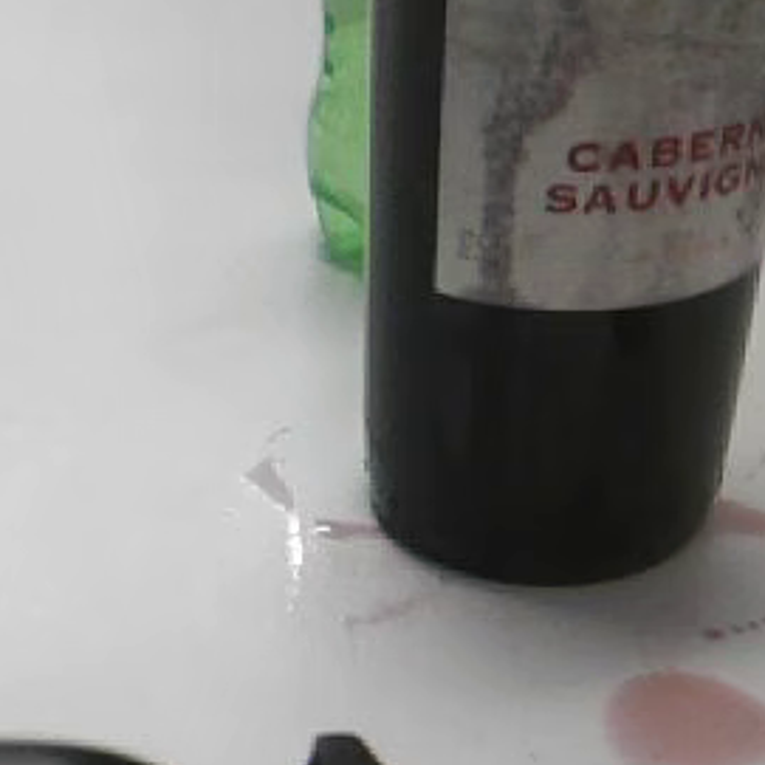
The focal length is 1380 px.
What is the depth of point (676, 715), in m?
0.193
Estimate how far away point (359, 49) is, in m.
0.290
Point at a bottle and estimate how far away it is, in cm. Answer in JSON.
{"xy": [582, 100], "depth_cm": 17.5}
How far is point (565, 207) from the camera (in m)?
0.183
